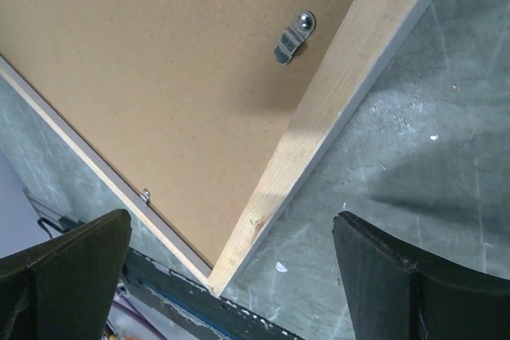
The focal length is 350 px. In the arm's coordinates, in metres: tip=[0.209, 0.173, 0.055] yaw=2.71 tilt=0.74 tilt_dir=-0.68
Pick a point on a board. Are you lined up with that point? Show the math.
Board: at (202, 124)
Going straight down, the gripper lands at: (279, 177)
Error right in the picture ≈ -0.062 m
Error up in the picture ≈ 0.000 m
Picture right, in the arm's axes = (cos(yaw), sin(yaw)) = (cos(2.71), sin(2.71)) = (-0.908, 0.418)
Picture up, in the arm's axes = (-sin(yaw), cos(yaw)) = (-0.418, -0.908)
Move = error right * picture right + error up * picture up = -0.062 * (-0.908, 0.418) + 0.000 * (-0.418, -0.908) = (0.056, -0.026) m
Target = tip + move = (0.209, 0.173) + (0.056, -0.026) = (0.265, 0.147) m
Distance to move = sqrt(0.056^2 + (-0.026)^2) = 0.062 m
Lined up (within 0.02 m)? 0.062 >= 0.02, so no
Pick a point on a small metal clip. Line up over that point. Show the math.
Small metal clip: at (295, 35)
Going straight down, the gripper lands at: (279, 177)
Error right in the picture ≈ -0.005 m, ignoring height (the point only appears right of the landing spot because of the viewpoint)
Error up in the picture ≈ 0.064 m
Picture right, in the arm's axes = (cos(yaw), sin(yaw)) = (cos(2.71), sin(2.71)) = (-0.908, 0.418)
Picture up, in the arm's axes = (-sin(yaw), cos(yaw)) = (-0.418, -0.908)
Move = error right * picture right + error up * picture up = -0.005 * (-0.908, 0.418) + 0.064 * (-0.418, -0.908) = (-0.022, -0.060) m
Target = tip + move = (0.209, 0.173) + (-0.022, -0.060) = (0.187, 0.113) m
Distance to move = sqrt((-0.022)^2 + (-0.060)^2) = 0.064 m
Lined up before the move (within 0.02 m)? 0.064 >= 0.02, so no
